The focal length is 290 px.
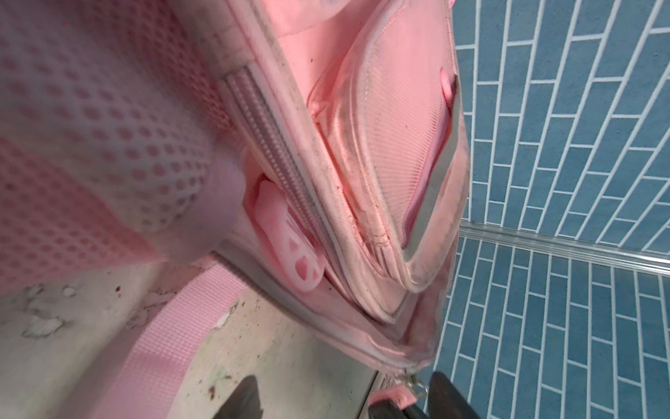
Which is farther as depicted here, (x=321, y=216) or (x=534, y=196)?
(x=534, y=196)

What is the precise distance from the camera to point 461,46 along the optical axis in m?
0.497

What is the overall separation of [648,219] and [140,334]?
2.830 feet

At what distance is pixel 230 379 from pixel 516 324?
2.401 ft

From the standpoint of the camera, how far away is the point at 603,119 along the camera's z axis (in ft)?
1.577

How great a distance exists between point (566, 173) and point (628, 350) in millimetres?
370

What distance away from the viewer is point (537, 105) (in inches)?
20.19

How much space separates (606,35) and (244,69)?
0.551 metres

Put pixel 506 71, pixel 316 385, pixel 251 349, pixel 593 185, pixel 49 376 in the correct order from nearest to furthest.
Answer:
pixel 49 376
pixel 251 349
pixel 316 385
pixel 506 71
pixel 593 185

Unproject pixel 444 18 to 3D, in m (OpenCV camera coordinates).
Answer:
(0.094, -0.151, 0.250)

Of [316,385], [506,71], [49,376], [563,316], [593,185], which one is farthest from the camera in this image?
[563,316]

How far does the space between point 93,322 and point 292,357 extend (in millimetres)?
150

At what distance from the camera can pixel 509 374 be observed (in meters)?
0.634

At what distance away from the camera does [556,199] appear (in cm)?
65.0

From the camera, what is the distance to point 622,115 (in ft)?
1.521

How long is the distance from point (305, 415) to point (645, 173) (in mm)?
685

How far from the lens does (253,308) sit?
0.605ft

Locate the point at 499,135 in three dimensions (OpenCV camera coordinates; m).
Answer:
(0.338, -0.140, 0.592)

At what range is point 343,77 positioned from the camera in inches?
5.57

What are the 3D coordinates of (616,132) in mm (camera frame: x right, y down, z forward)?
(479, -122, 487)

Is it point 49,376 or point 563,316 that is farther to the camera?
point 563,316

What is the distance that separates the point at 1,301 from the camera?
0.298 ft

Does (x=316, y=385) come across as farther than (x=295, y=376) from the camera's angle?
Yes
